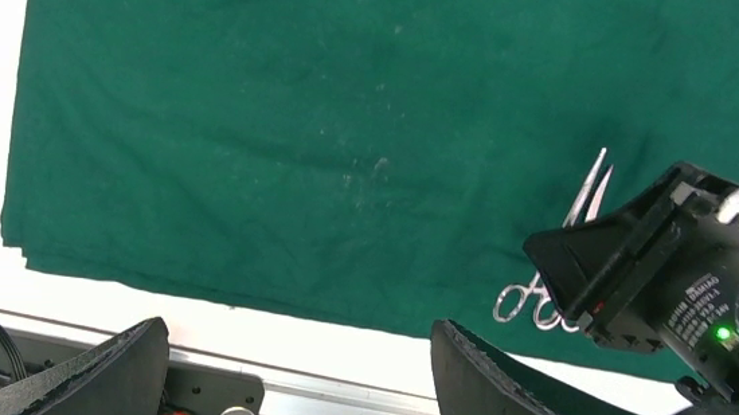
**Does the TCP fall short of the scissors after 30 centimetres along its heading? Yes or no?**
no

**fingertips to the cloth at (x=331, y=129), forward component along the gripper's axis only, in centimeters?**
approximately 21.0 centimetres

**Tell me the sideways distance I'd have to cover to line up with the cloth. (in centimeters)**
1.0 centimetres right

